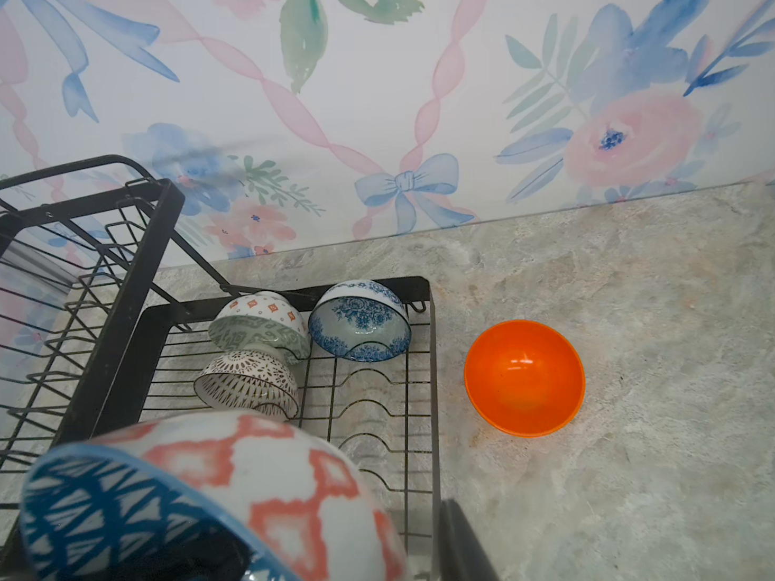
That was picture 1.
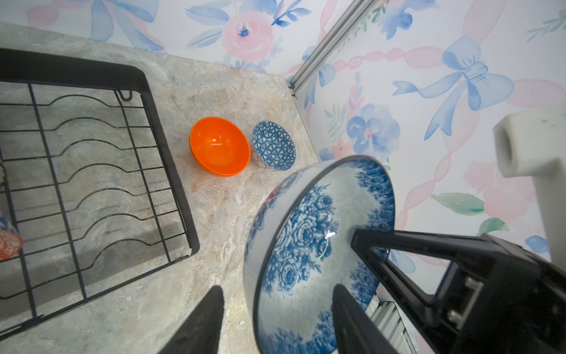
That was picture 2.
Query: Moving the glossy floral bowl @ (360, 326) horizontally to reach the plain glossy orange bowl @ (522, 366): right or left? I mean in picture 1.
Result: right
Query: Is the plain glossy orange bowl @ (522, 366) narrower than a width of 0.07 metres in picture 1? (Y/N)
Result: N
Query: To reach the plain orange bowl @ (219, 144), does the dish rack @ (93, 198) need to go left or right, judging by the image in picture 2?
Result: right
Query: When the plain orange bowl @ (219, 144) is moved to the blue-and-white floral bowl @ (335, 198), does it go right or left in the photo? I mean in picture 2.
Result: right
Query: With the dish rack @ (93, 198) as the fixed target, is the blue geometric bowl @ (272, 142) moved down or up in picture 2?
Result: down
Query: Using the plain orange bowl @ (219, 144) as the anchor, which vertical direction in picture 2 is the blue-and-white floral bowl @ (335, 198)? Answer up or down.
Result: down
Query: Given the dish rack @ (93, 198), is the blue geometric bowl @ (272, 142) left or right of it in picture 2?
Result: right
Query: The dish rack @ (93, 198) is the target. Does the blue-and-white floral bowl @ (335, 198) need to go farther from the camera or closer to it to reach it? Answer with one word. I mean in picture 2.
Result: farther
